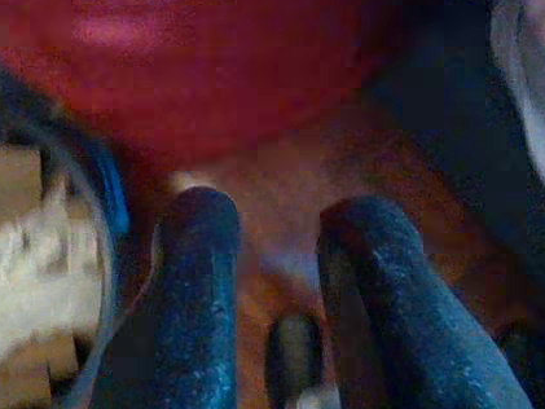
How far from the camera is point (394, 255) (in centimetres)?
7.6

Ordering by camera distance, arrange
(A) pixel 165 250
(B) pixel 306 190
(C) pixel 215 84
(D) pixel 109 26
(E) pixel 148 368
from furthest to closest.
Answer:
(B) pixel 306 190
(C) pixel 215 84
(D) pixel 109 26
(A) pixel 165 250
(E) pixel 148 368

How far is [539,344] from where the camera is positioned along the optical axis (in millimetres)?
650

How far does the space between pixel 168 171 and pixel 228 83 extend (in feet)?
0.78

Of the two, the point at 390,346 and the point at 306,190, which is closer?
the point at 390,346

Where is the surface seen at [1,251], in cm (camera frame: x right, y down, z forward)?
(-25.2, 4.4, 46.4)

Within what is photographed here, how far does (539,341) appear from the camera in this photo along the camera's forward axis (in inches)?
25.66

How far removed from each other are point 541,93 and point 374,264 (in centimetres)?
36.9

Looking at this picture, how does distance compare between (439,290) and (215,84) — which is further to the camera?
(215,84)

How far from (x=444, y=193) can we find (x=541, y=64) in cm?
30.1

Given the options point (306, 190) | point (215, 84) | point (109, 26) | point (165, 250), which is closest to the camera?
point (165, 250)

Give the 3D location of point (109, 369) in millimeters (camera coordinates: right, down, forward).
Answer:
(-20, 20, 62)

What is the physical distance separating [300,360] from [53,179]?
1.131 ft

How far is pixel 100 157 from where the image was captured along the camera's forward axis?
46.8 centimetres

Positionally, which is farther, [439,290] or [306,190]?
[306,190]

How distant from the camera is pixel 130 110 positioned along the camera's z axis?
0.41m

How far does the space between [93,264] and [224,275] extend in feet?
1.33

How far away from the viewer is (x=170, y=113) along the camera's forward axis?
43.8 centimetres

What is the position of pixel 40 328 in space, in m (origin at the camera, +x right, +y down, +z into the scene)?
(-0.206, 0.109, 0.446)

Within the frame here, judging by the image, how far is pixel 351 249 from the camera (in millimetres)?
82

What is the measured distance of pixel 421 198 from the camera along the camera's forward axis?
66.0 cm

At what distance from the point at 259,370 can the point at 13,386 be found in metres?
0.29

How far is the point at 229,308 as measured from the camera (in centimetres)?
6.9
